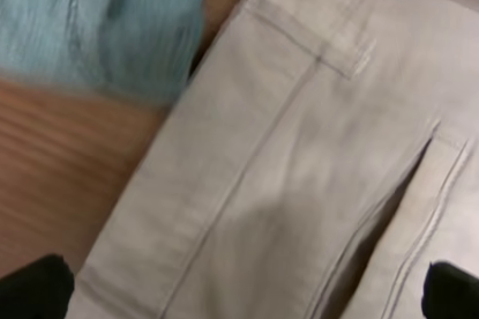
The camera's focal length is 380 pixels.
The lateral offset of the denim located at (66,9) from the gripper fingertips is 6.7 cm left.
The gripper's remaining advance to be level with the denim located at (66,9) is 7.5 cm.
